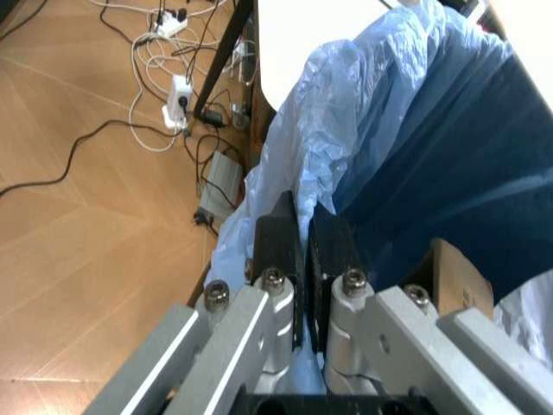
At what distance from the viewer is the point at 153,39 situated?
1.372 meters

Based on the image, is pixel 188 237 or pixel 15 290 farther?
pixel 188 237

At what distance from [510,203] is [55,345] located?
912mm

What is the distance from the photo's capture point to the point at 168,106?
3.878 ft

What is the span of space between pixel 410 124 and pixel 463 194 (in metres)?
0.059

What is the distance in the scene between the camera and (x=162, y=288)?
88.7 centimetres

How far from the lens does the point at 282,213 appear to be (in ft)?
0.384

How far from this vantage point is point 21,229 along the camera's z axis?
763mm

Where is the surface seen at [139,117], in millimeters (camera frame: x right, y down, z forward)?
(-554, -281, 1129)

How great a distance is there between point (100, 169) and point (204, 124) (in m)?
0.477

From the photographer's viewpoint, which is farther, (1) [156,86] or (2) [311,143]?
(1) [156,86]

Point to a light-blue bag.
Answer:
(364, 112)

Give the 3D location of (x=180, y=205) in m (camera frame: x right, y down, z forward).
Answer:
(-0.360, -0.011, 1.048)

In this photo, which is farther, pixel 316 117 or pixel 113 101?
pixel 113 101

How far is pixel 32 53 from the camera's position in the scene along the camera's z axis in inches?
39.92

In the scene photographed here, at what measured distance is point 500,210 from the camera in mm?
187

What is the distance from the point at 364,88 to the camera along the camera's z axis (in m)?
0.134

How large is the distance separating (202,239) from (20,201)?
0.532 meters
